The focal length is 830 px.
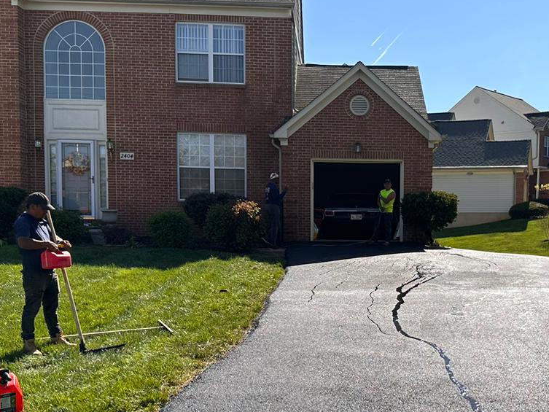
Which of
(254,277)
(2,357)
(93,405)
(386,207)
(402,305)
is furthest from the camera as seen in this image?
(386,207)

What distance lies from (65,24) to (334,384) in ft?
58.6

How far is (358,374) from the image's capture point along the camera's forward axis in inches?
305

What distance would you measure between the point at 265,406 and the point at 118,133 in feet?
54.9

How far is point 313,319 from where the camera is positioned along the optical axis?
1059 cm

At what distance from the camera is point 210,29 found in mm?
22745

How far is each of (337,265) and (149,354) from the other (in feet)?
26.2

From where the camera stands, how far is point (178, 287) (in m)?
12.8

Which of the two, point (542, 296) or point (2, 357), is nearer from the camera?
point (2, 357)

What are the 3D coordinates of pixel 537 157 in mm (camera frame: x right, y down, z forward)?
(15637, -2966, 48167)

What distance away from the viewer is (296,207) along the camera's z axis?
2121cm

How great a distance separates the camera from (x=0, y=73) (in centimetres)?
2236

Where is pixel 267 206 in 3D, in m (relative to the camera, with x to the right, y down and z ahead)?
(-0.14, 0.01, 19.09)

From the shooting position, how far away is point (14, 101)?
73.2ft

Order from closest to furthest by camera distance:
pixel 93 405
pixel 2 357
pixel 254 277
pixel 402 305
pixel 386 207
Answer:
1. pixel 93 405
2. pixel 2 357
3. pixel 402 305
4. pixel 254 277
5. pixel 386 207

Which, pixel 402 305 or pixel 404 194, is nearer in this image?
pixel 402 305

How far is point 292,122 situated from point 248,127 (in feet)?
6.05

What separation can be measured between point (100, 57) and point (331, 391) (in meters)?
17.4

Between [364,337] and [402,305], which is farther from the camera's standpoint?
[402,305]

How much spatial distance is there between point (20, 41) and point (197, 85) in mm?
4521

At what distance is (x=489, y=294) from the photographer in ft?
40.3

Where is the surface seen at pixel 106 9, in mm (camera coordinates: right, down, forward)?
(-4267, -5031, 22778)

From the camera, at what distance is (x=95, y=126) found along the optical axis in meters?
22.8
